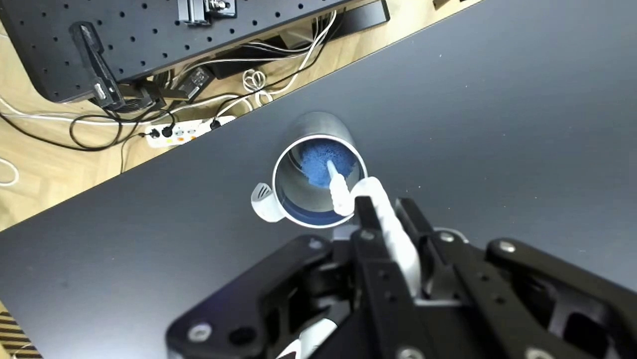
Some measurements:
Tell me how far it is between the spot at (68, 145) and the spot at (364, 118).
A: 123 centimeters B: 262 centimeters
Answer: A
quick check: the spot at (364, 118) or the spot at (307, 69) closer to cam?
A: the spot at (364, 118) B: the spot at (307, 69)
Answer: A
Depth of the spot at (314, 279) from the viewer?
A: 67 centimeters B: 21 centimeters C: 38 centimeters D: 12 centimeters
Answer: D
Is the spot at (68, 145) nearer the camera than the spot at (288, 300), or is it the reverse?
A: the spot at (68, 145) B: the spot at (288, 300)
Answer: B
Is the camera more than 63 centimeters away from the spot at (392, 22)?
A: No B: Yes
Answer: B
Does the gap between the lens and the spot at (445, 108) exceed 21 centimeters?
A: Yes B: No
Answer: A
